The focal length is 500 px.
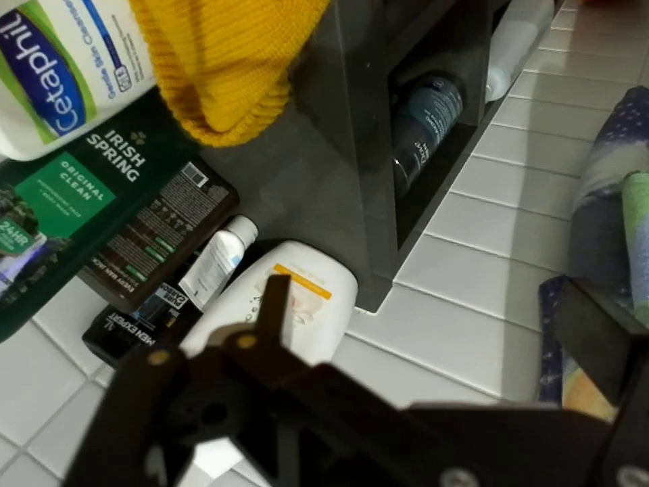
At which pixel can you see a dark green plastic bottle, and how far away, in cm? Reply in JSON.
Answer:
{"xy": [30, 230], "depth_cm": 31.3}

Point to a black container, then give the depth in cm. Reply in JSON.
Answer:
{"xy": [132, 332], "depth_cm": 41.8}

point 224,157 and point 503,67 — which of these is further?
point 503,67

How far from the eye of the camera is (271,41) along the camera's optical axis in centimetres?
24.9

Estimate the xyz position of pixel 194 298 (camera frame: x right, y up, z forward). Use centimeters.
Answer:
(-11.1, -4.7, 42.5)

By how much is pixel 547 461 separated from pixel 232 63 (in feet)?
0.78

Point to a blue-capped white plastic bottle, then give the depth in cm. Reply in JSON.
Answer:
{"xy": [40, 74], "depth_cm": 29.1}

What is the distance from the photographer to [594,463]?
7.6 cm

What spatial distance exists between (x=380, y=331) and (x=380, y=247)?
0.08 meters

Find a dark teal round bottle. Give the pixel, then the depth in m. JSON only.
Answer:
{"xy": [429, 122], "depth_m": 0.552}

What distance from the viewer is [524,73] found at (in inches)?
29.80

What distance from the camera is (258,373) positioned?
0.10 metres

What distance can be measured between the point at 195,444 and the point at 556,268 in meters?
0.45

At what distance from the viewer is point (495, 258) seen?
511 millimetres

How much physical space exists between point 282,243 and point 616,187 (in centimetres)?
31.0

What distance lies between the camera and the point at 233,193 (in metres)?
0.45

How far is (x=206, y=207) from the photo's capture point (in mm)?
430

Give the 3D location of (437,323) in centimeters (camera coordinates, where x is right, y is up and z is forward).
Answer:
(10.6, -7.6, 46.5)

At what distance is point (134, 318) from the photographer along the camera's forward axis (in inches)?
16.78

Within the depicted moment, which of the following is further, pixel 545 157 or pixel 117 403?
pixel 545 157

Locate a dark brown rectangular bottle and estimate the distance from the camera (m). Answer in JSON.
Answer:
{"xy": [165, 234], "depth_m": 0.404}

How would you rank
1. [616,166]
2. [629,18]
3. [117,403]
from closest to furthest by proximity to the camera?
[117,403], [616,166], [629,18]
